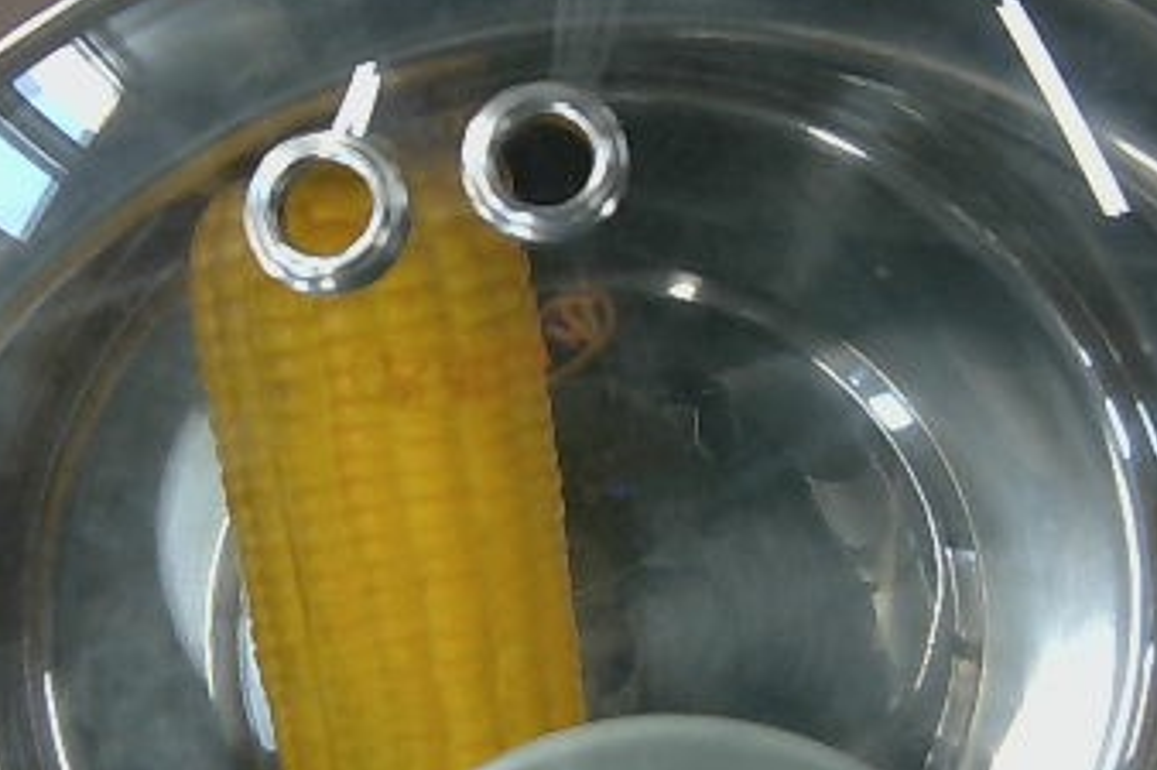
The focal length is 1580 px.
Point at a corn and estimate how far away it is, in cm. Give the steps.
Location: (381, 415)
Edge pixels: (241, 553), (560, 490)
Apparent span = √((560 − 241)² + (553 − 490)²) = 325 px
Real span ≈ 4.6 cm
Distance = focal length × real span ÷ apparent span = 1580 × 4.6 ÷ 325 = 22.4 cm
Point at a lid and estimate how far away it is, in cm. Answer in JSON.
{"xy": [984, 374], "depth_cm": 26.0}
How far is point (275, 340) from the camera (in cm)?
20.9
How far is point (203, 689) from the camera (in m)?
0.249
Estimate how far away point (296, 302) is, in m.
0.207
